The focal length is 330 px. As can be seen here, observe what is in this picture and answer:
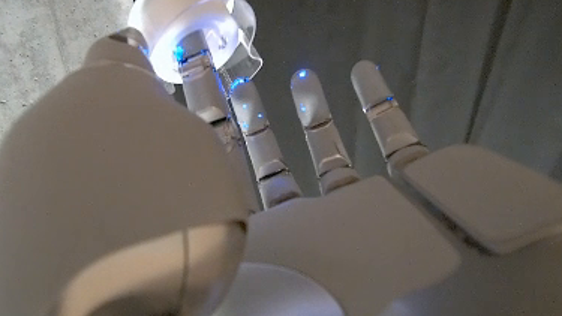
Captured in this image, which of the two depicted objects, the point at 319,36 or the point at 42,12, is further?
the point at 42,12

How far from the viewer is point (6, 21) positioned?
23.66 inches

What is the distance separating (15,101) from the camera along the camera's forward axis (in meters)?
0.663

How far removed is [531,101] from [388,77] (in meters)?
0.176

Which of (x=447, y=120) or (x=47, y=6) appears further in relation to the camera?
(x=47, y=6)

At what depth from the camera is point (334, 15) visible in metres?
0.549

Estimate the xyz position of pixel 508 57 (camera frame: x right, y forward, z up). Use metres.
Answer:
(0.286, 0.453, 0.120)

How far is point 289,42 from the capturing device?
2.026ft

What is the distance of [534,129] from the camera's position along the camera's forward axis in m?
0.476

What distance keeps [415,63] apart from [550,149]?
0.626 ft

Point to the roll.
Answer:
[197, 12]

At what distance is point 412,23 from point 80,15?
2.362 feet

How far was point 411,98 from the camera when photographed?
0.544 meters

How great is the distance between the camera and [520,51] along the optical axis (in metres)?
0.444

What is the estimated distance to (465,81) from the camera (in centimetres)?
49.2

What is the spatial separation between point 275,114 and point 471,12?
38.0 centimetres

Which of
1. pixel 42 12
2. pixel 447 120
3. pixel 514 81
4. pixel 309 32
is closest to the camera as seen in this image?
pixel 514 81

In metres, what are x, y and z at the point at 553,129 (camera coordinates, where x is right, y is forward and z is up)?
(0.339, 0.464, 0.036)
